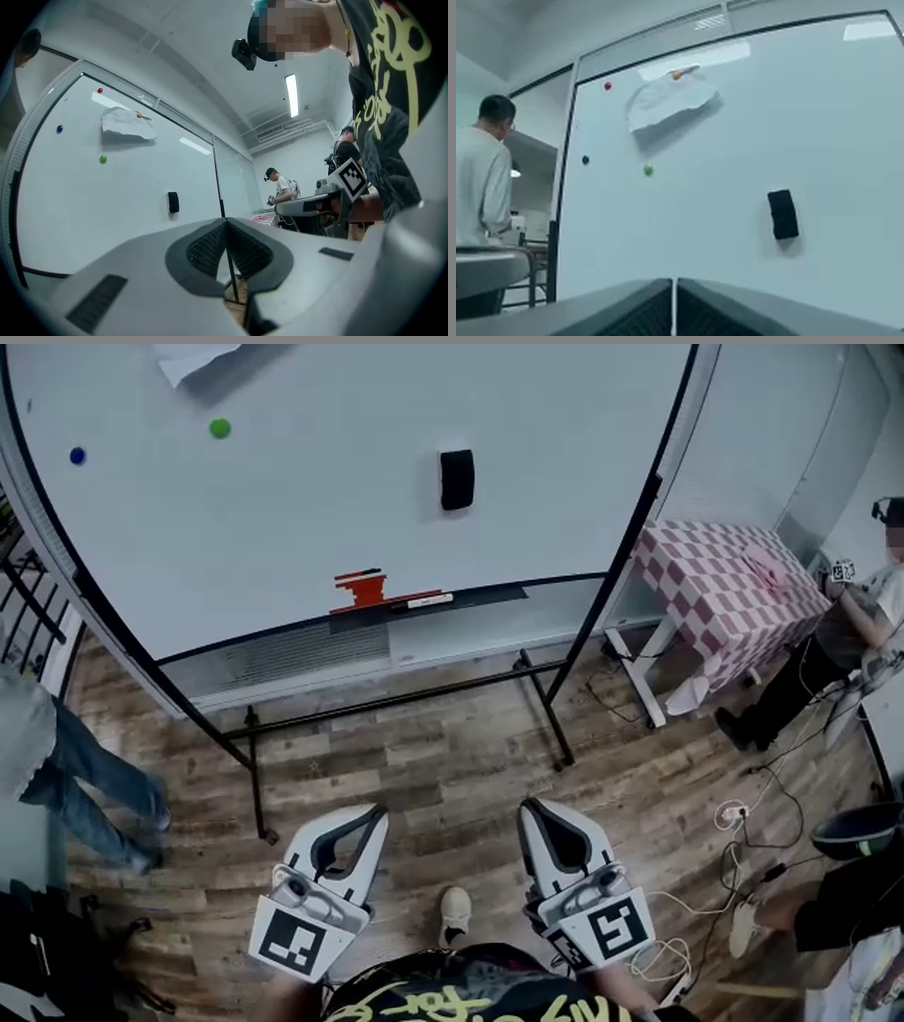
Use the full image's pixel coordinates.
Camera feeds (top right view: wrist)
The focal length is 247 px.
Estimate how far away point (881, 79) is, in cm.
52.1
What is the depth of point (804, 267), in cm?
45.9
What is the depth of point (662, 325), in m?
0.09
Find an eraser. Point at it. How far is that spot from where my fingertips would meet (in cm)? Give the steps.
Where the fingertips would meet: pixel (655, 274), depth ≈ 10.7 cm
Eraser: pixel (784, 216), depth ≈ 49.4 cm
Forward = object depth - fingertip depth = 49.4 - 10.7 = 38.7 cm
Right of the fingertips ≈ 24.9 cm
Down from the fingertips ≈ 7.4 cm
Straight-line distance = sqrt(forward^2 + right^2 + down^2) = sqrt(38.7^2 + 24.9^2 + 7.4^2) = 46.6 cm
